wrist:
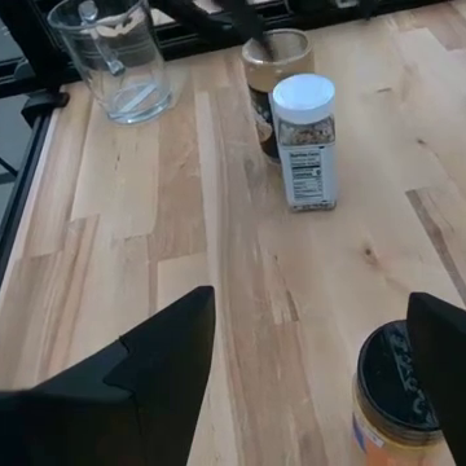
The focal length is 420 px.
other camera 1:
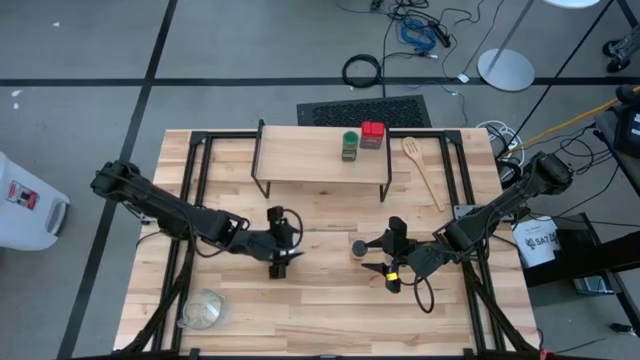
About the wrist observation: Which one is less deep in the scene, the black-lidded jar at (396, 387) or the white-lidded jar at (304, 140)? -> The black-lidded jar
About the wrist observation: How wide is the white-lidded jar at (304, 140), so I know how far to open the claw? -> 4.3 cm
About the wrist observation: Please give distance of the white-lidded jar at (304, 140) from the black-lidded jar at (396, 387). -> 19.6 cm
